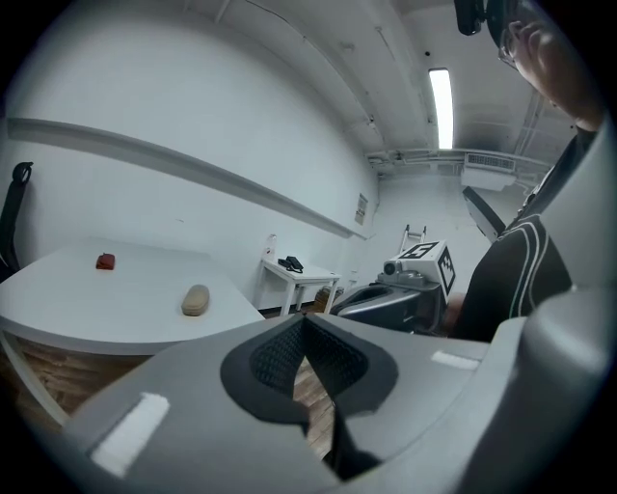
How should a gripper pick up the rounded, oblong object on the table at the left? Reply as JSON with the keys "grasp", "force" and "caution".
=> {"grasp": "close the jaws across its narrower sides, near the middle", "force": "start gently and tighten only until it is held", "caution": "its rounded shape may let it roll or slip"}
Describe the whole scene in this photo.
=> A robot gripper with dark textured jaws fills the foreground of a room with pale walls and a wooden-looking floor. White tables stand along the wall, with a few small objects on them. On the right is a person beside another device carrying a cube with black-and-white markers, and a long light is lit on the ceiling.
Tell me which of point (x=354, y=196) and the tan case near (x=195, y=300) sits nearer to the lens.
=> the tan case near (x=195, y=300)
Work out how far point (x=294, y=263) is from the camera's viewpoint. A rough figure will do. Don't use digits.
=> five feet
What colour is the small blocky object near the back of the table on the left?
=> It is red.
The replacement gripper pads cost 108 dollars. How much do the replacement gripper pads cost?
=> The replacement gripper pads cost 108 dollars.
